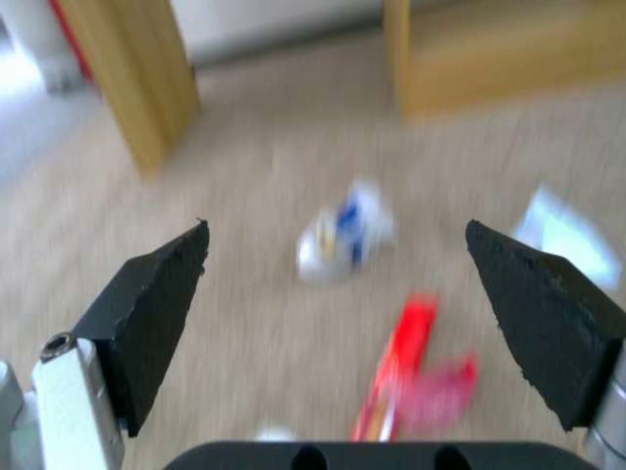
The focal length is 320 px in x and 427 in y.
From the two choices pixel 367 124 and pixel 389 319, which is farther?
pixel 367 124

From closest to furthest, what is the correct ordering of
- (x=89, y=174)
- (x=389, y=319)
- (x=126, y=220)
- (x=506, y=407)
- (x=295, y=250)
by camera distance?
(x=506, y=407), (x=389, y=319), (x=295, y=250), (x=126, y=220), (x=89, y=174)

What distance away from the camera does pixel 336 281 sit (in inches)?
18.74

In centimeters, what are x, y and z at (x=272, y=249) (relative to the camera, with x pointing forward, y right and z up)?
(54.9, -7.2, -1.9)

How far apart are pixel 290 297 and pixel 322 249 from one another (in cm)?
7.6

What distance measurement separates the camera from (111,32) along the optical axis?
70.1 centimetres

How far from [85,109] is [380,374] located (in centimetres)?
152.4

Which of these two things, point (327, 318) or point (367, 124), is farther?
point (367, 124)

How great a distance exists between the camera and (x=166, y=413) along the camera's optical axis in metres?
0.404

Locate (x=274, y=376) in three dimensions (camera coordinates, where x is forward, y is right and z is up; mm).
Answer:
(404, -50, -136)

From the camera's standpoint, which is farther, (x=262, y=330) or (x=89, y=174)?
(x=89, y=174)

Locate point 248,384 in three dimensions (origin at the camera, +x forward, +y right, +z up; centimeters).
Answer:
(40.5, -8.3, -14.4)

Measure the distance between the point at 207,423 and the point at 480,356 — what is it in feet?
1.096

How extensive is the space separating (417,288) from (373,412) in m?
0.157

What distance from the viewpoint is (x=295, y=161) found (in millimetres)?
709

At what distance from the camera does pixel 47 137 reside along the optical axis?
1.202m

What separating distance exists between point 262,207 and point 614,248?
54.9 centimetres

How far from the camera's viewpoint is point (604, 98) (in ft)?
1.995

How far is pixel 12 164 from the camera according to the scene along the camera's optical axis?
110.0 cm

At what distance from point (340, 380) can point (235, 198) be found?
0.397 meters

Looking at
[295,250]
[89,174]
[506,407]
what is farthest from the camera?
[89,174]

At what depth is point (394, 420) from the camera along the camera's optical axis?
331 mm

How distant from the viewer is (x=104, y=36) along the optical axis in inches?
26.81
